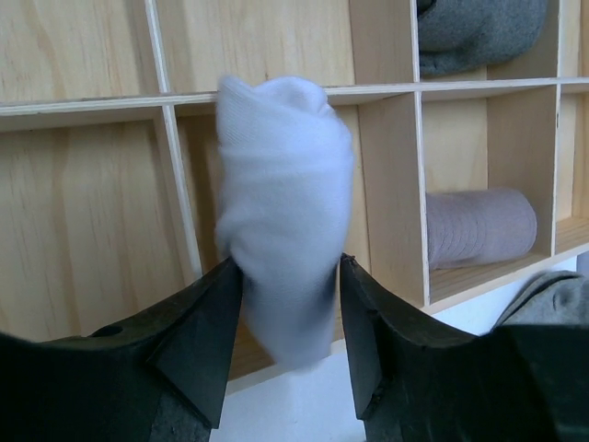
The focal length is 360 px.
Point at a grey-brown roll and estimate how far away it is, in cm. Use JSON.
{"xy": [477, 227], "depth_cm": 19.4}
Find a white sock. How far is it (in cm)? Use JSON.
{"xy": [285, 142], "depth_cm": 11.0}
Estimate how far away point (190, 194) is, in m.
0.17
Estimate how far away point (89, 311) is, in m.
0.16
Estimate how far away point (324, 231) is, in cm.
12.2
